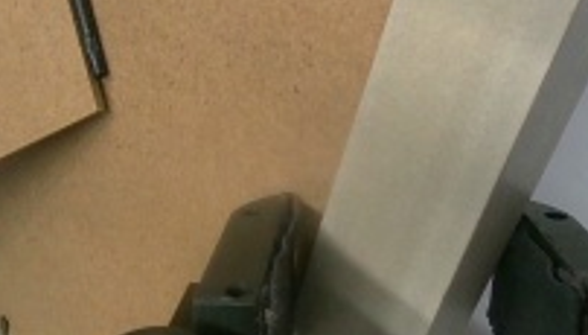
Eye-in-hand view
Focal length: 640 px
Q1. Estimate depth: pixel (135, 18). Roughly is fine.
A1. About 141 millimeters from the camera.

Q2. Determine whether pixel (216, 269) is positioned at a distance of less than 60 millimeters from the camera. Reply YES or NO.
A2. NO

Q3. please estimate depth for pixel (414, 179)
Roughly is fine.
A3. Somewhere near 81 millimeters.

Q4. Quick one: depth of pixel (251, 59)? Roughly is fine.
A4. 111 millimeters, roughly.

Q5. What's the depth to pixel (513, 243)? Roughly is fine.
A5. 87 millimeters or so.

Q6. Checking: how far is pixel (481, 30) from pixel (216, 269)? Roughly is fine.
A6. 43 millimeters or so.

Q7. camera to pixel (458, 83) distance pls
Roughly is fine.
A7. I'd say 75 millimeters.

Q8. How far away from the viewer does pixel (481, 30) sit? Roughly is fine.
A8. Roughly 73 millimeters.

